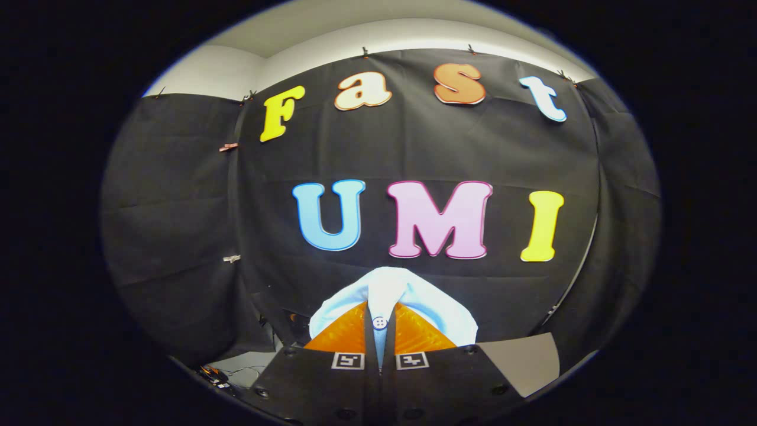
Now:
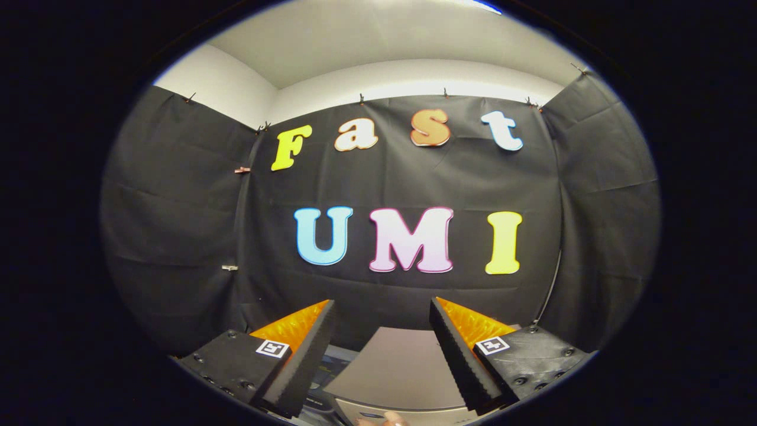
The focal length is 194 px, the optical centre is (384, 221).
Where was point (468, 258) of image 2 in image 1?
[504, 243]
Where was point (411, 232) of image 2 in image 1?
[441, 211]
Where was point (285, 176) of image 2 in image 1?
[277, 146]
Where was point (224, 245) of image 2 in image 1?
[220, 234]
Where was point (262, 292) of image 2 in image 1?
[270, 280]
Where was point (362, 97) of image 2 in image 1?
[365, 50]
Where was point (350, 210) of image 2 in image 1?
[362, 184]
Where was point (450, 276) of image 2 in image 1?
[483, 262]
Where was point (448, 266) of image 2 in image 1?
[482, 252]
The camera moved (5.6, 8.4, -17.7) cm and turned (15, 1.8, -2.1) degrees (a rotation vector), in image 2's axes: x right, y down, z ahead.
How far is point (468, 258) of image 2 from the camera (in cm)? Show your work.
In image 1: (504, 243)
Lens distortion: too large to triangulate
Depth by eye ≈ 73.4 cm
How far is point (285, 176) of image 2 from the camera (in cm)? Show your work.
In image 1: (277, 146)
Lens distortion: too large to triangulate
Depth by eye ≈ 102.8 cm
